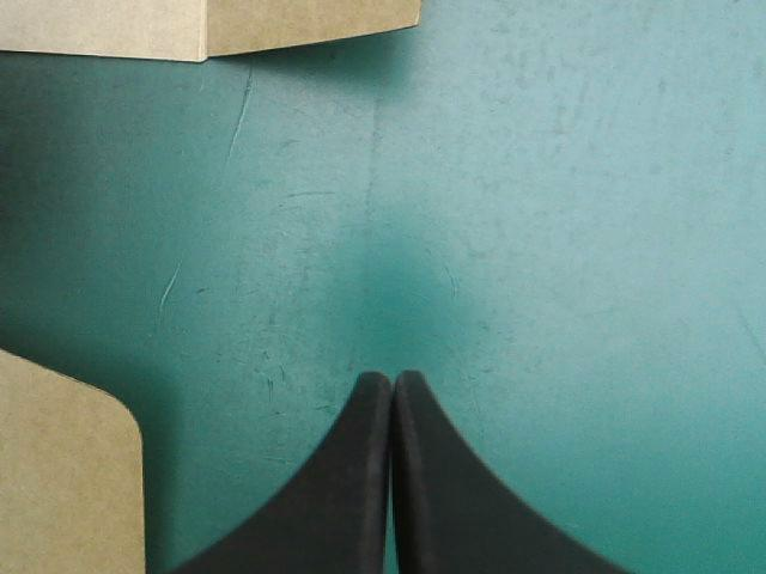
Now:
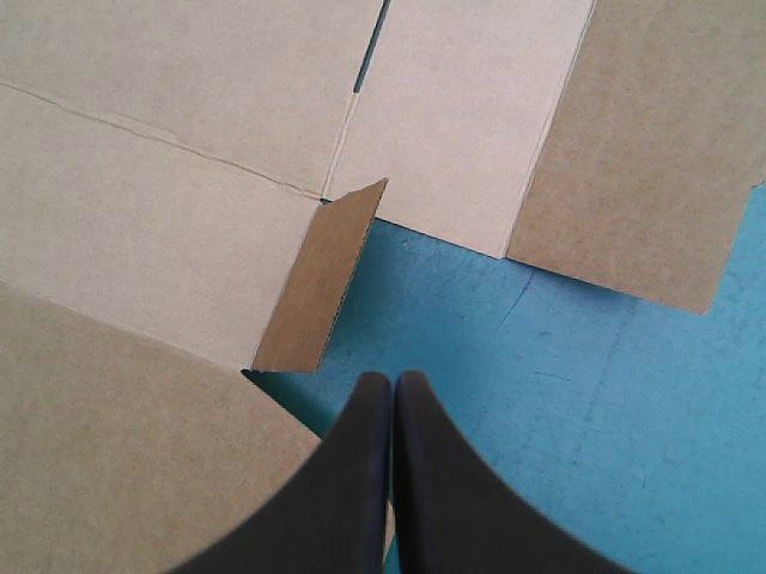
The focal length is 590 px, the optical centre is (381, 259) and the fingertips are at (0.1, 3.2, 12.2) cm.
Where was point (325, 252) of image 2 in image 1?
out of view
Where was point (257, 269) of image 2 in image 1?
out of view
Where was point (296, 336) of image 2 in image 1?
out of view
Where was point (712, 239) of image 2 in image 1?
out of view
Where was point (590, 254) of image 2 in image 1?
[288, 6]
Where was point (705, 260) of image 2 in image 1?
out of view
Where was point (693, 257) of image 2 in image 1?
out of view
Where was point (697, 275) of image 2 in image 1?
out of view
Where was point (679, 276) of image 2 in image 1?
out of view
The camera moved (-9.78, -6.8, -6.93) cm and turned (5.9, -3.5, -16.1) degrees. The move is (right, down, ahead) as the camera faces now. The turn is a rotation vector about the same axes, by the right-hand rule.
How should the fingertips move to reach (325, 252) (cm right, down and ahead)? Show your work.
Match in image 1: out of view, so can't triangulate
Estimated depth ≈ 27.5 cm
Right of the camera = (x − centre x) × depth / focal length = (325 − 381) × 27.5 / 590 = -2.6 cm
Down from the camera = (y − centre y) × depth / focal length = (252 − 259) × 27.5 / 590 = -0.3 cm
From the fingertips = (right, down, depth) − fingertips = (-2.6, -0.3, 27.5) − (0.1, 3.2, 12.2) = (-2.7, -3.5, 15.3) cm
Would closing now pinch that exact spot? no
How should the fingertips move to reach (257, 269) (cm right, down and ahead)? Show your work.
Match in image 1: out of view, so can't triangulate
Estimated depth ≈ 32.3 cm
Right of the camera = (x − centre x) × depth / focal length = (257 − 381) × 32.3 / 590 = -6.8 cm
Down from the camera = (y − centre y) × depth / focal length = (269 − 259) × 32.3 / 590 = 0.5 cm
From the fingertips = (right, down, depth) − fingertips = (-6.8, 0.5, 32.3) − (0.1, 3.2, 12.2) = (-6.9, -2.7, 20.1) cm
Would closing now pinch that exact spot? no
